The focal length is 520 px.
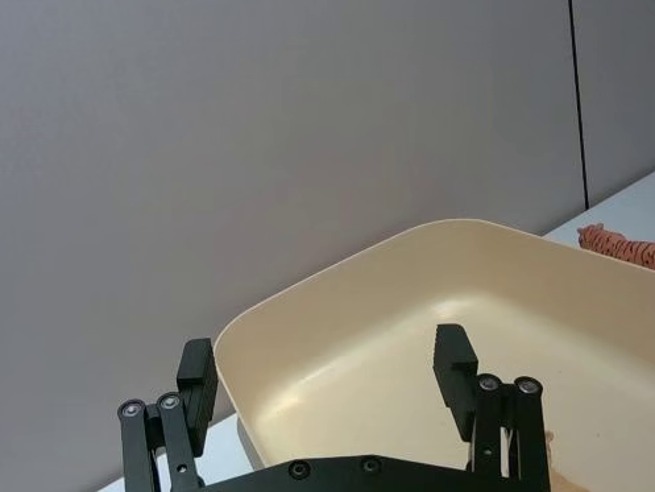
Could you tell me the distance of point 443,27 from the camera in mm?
473

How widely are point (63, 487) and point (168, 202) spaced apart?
0.766 ft

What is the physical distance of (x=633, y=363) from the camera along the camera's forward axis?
388mm

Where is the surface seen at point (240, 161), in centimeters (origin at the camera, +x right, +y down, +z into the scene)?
(-6.8, -6.5, 39.9)

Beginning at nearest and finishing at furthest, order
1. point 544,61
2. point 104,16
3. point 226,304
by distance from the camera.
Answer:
point 104,16
point 226,304
point 544,61

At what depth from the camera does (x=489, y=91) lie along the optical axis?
0.528 metres

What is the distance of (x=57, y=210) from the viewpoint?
33.5 centimetres

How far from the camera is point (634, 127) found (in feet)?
2.271

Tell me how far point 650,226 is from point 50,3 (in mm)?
640

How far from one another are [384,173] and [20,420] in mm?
354

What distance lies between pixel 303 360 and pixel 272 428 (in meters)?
0.062

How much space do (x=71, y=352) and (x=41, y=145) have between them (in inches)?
5.82

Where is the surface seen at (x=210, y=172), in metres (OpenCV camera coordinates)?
(-0.089, -0.056, 0.388)

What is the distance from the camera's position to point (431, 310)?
0.494m

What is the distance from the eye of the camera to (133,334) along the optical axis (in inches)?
15.25

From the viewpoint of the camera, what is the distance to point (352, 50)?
0.426 m

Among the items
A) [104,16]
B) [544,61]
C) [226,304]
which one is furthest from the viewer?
[544,61]

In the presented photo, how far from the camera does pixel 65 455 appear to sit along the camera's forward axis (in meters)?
0.380

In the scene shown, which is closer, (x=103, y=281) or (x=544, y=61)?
(x=103, y=281)

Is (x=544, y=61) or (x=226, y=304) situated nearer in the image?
(x=226, y=304)

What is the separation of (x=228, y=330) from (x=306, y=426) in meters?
0.097

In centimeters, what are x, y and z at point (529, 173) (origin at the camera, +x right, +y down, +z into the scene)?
(22.7, -8.2, 59.7)

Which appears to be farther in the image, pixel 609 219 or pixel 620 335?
pixel 609 219
